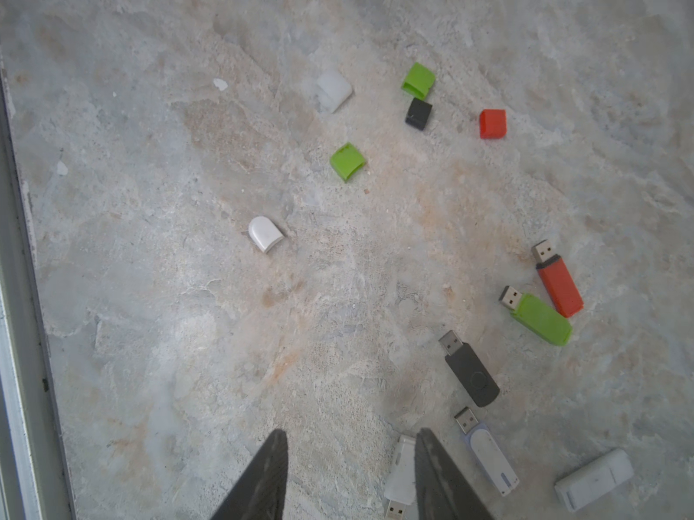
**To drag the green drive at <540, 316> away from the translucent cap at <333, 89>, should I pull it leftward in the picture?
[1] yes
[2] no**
[2] no

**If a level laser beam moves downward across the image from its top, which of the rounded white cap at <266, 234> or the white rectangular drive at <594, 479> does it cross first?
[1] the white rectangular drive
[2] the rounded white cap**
[2] the rounded white cap

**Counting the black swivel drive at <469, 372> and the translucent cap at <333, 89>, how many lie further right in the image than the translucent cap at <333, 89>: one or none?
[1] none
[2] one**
[2] one

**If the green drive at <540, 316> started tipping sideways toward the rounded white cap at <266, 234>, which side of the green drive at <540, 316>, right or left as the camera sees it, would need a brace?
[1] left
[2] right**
[1] left

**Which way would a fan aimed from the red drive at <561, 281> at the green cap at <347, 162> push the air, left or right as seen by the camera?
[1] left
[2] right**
[1] left

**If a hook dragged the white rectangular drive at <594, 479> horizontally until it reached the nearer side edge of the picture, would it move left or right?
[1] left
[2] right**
[2] right

